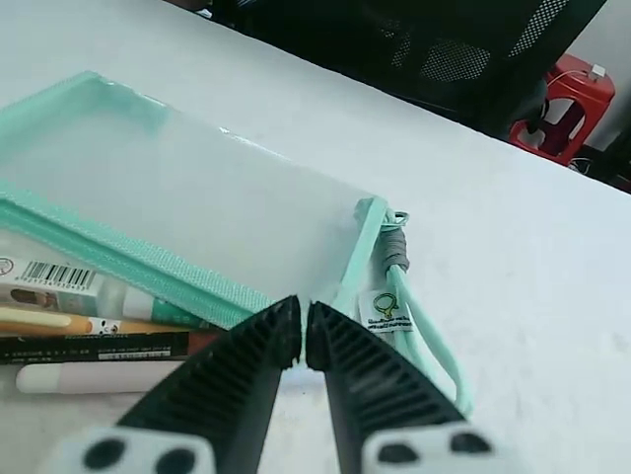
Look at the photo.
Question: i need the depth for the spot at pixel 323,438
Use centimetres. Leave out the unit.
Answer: 19.3

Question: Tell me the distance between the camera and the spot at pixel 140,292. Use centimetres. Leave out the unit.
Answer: 19.7

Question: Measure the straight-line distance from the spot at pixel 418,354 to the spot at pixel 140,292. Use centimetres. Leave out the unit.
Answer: 13.9

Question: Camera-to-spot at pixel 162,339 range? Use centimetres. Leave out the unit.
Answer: 18.6

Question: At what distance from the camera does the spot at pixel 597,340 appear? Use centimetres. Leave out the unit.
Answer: 27.9

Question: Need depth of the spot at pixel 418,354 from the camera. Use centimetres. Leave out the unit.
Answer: 23.2

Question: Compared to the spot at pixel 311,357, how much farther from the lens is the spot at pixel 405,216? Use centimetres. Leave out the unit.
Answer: 16.7

